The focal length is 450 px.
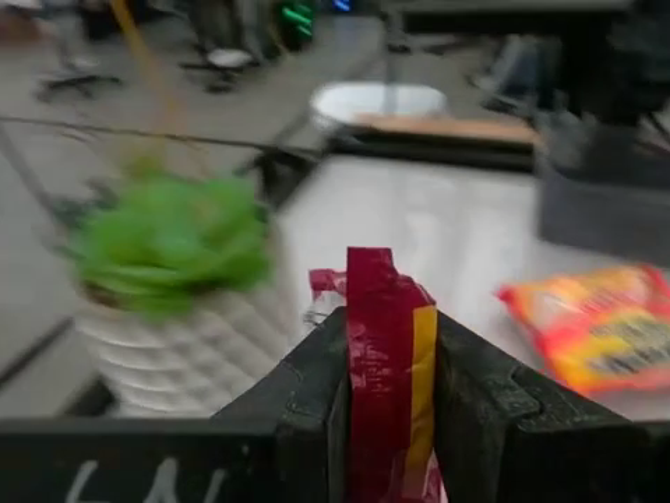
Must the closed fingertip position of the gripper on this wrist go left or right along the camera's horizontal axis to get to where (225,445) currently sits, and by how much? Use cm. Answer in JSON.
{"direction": "left", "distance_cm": 2.1}

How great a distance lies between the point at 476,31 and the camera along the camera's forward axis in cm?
87.7

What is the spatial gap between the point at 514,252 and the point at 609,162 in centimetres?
19.8

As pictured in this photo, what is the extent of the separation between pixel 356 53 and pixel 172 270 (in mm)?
4575

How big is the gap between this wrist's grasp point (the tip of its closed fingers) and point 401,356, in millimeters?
25

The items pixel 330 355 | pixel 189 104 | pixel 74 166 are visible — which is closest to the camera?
pixel 330 355

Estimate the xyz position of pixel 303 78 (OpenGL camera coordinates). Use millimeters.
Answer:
(-269, 1488, -3920)

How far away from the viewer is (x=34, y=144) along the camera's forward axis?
10.036 feet

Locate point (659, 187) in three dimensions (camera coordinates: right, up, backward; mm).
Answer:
(369, 72, -499)

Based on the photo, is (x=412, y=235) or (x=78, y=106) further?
(x=78, y=106)

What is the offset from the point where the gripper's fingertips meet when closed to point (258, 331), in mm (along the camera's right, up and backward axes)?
(-56, -25, -146)

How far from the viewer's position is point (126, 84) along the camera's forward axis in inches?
159.44

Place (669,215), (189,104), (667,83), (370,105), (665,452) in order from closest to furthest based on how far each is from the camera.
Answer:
(665,452)
(669,215)
(667,83)
(370,105)
(189,104)

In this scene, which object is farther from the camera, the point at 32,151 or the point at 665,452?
the point at 32,151

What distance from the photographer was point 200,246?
0.22m

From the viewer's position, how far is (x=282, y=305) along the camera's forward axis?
26.9cm

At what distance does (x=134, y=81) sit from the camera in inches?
161.97

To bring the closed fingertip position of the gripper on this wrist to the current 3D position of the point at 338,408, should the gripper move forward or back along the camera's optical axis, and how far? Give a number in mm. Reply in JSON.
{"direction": "back", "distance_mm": 40}

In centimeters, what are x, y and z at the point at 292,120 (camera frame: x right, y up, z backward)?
(-29.0, 89.5, -311.9)

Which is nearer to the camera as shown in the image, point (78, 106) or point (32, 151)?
point (32, 151)

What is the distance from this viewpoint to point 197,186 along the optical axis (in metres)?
0.25

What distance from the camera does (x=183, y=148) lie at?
2.87m

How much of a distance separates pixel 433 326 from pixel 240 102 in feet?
12.04

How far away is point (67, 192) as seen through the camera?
248.1cm

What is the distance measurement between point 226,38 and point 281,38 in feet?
1.88

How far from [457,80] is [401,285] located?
135.09 inches

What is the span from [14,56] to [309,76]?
3.37 m
